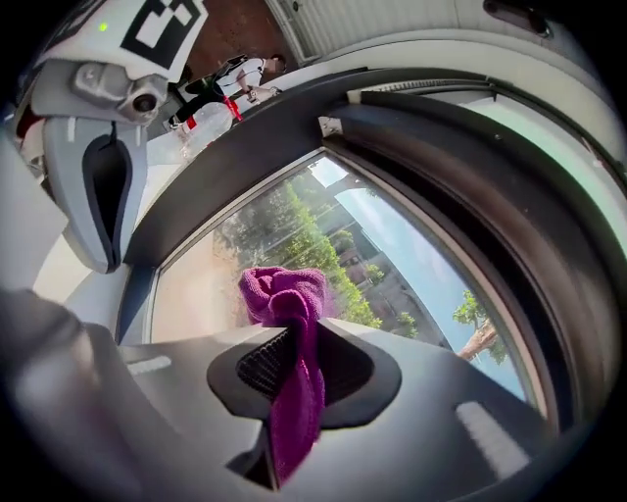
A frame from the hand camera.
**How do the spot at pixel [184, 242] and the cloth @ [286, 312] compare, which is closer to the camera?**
cloth @ [286, 312]

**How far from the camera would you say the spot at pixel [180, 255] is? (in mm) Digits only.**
338

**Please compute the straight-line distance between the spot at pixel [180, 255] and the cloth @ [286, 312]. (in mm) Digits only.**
424

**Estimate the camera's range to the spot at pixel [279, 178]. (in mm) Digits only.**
310

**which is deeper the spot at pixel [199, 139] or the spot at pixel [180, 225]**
spot at pixel [199, 139]

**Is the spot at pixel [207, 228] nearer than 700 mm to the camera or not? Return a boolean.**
true

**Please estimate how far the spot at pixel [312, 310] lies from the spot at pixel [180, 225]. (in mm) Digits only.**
384

